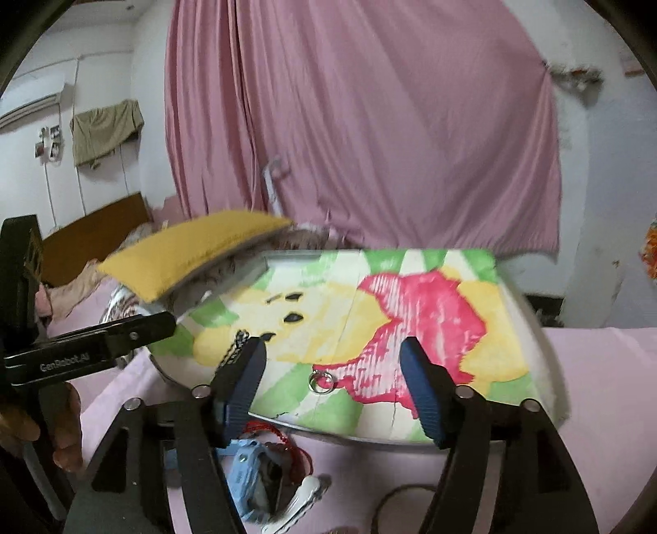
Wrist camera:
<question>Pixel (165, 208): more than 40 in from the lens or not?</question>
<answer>Yes.</answer>
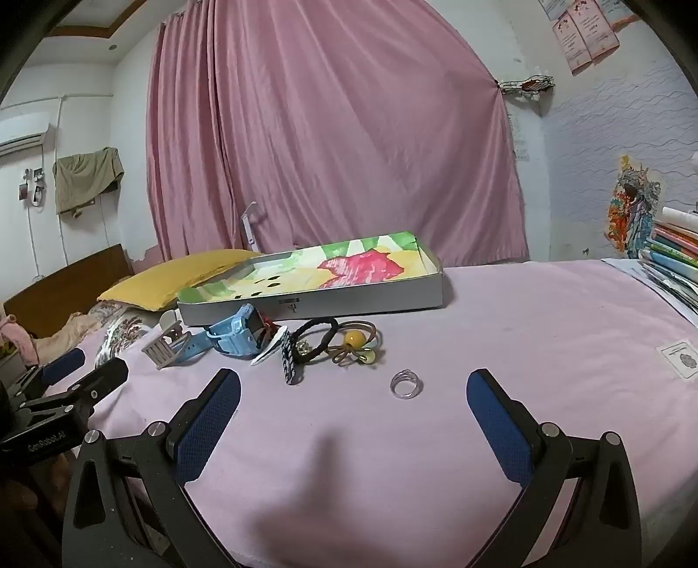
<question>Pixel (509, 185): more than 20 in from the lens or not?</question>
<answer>Yes.</answer>
